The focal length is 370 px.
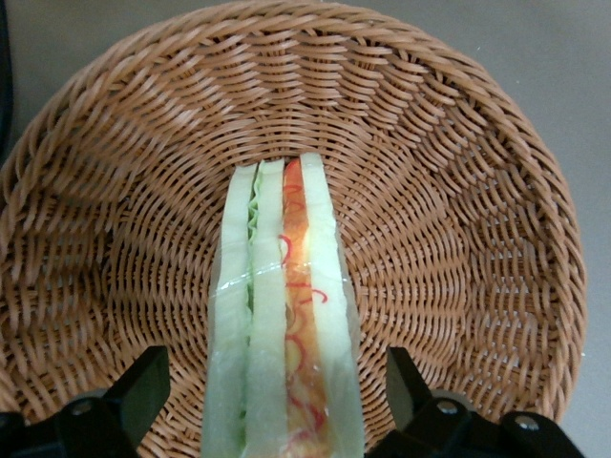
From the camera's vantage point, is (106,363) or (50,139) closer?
(50,139)

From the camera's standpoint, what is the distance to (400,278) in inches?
8.68

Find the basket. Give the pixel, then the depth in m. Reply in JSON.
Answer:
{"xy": [458, 219], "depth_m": 0.223}

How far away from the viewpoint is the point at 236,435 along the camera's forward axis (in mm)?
111

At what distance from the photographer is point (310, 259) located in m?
0.148

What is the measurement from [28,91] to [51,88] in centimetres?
1.3

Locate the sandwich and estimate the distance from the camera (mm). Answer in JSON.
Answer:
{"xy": [287, 325], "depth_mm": 130}

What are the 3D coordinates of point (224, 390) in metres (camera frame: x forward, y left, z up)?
(0.119, 0.027, -0.051)

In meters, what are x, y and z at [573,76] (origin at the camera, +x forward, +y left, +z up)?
(0.240, -0.173, 0.102)

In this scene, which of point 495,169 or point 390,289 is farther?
point 390,289

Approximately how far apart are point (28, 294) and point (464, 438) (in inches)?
7.65

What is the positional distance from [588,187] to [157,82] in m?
0.271

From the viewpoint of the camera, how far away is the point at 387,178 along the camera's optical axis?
0.215 meters

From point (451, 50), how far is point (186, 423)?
248 millimetres

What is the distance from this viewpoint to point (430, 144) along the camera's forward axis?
0.209m

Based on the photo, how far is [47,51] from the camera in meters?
0.214

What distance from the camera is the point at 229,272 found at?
14.8 centimetres

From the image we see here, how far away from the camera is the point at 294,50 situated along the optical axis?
0.596 feet

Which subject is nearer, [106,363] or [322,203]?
[322,203]
